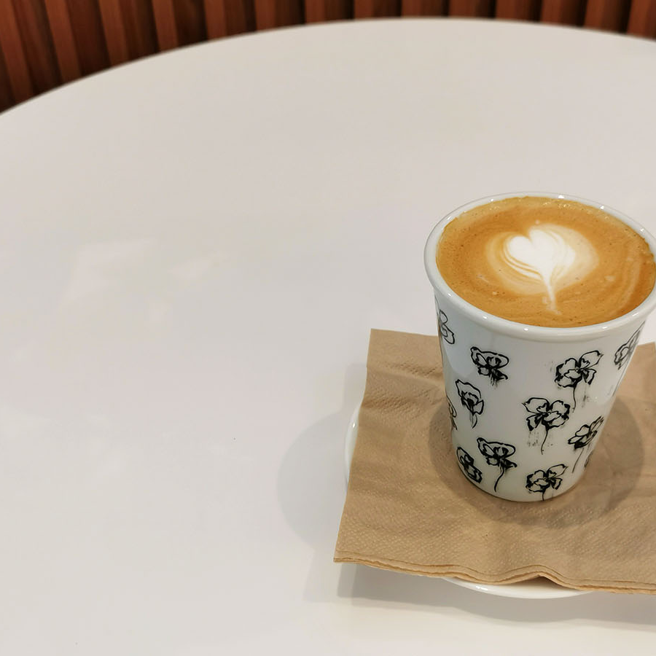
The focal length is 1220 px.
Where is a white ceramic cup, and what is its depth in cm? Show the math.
Location: (531, 380)
Edges: (505, 498), (568, 196)
Size in pixels = √((568 - 505)² + (498 - 196)²) = 309 px
True size ≈ 11.3 cm
Depth = focal length · true size / size in pixels = 1220 · 11.3 / 309 = 44.6 cm
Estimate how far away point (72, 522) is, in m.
0.466
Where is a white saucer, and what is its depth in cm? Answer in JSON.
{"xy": [541, 582], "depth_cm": 43.6}
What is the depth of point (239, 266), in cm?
59.8
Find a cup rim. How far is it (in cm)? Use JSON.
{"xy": [543, 329], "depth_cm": 41.8}
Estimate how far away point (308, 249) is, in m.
0.610
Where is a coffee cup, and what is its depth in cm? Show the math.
Location: (536, 363)
Edges: (508, 498), (563, 195)
Size in pixels = √((563 - 508)² + (498 - 195)²) = 308 px
True size ≈ 11.4 cm
Depth = focal length · true size / size in pixels = 1220 · 11.4 / 308 = 45.2 cm
